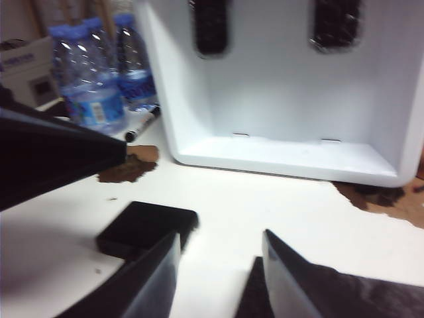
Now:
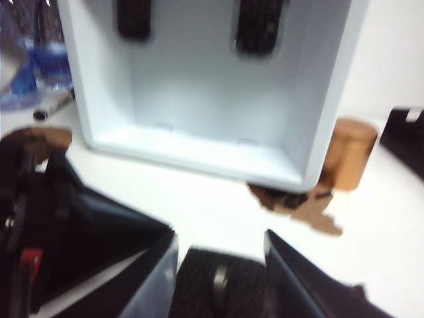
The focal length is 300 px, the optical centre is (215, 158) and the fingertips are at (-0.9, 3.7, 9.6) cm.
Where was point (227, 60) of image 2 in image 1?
[304, 58]
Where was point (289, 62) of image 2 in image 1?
[372, 50]
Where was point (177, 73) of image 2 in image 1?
[253, 79]
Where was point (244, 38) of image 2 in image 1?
[322, 31]
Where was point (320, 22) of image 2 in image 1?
[404, 2]
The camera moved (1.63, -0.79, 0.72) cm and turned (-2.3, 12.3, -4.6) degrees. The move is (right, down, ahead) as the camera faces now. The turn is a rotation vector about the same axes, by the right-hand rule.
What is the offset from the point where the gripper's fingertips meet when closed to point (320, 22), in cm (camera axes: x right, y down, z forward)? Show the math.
In image 1: (404, 2)
Lens distortion: small
Without the rotation = (404, 2) rotated by (2.3, -12.3, 4.6) degrees = (337, 16)
Disparity in x = 337 − 320 = 17 px
Pixels from centre = 337 − 215 = 122 px
Depth = (focal length × move right − pixels from centre × move ahead) ÷ disparity = (300 × 1.63 − 122 × 0.72) ÷ 17 = (489 − 87.84) ÷ 17 = 401.16 ÷ 17 = 23.6 cm
Right of the camera ≈ 8.1 cm
Down from the camera ≈ -10.6 cm
From the fingertips = (right, down, depth) − fingertips = (8.1, -10.6, 23.6) − (-0.9, 3.7, 9.6) = (9.0, -14.3, 14.0) cm
Between the fingers? no
